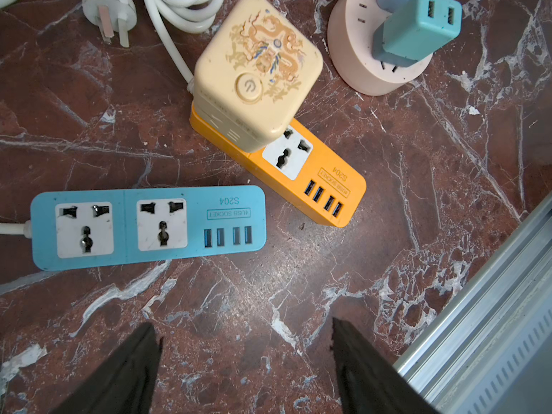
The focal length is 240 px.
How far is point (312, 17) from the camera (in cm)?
23.4
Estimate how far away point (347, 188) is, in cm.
20.9
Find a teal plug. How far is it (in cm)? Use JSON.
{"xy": [423, 25], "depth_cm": 17.3}
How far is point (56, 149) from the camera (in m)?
0.184
